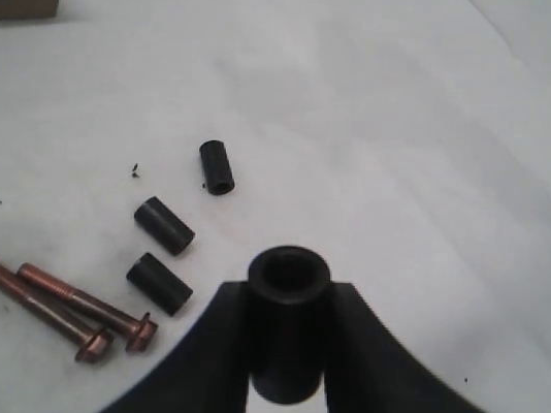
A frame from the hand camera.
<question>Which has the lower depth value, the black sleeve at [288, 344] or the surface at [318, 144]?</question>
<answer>the black sleeve at [288, 344]</answer>
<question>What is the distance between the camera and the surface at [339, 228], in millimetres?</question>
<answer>364 millimetres</answer>
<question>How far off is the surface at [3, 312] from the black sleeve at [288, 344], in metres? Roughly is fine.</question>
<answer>0.19 metres</answer>
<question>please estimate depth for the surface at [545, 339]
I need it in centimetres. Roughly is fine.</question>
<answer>39 centimetres</answer>
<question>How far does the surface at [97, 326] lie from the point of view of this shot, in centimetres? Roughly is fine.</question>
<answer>26 centimetres</answer>
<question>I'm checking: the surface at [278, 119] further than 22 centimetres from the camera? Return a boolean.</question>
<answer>true</answer>
